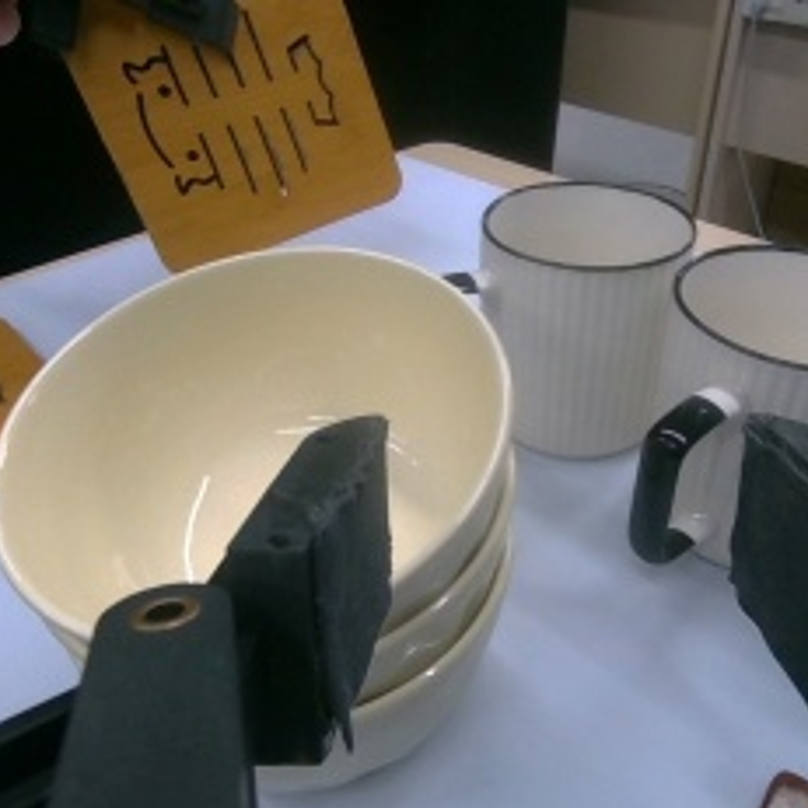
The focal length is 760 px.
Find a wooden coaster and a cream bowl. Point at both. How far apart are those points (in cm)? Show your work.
Wooden coaster: at (246, 134), depth: about 39.0 cm
Cream bowl: at (281, 341), depth: about 23.2 cm
Offset in the image plane: about 13.9 cm
Depth offset = 39.0 - 23.2 = 15.8 cm
Straight-line distance = sqrt(offset in the image plane^2 + depth offset^2) = sqrt(13.9^2 + 15.8^2) = 21.0 cm
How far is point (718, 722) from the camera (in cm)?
23.8
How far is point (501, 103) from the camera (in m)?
1.600
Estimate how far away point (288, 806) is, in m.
0.216
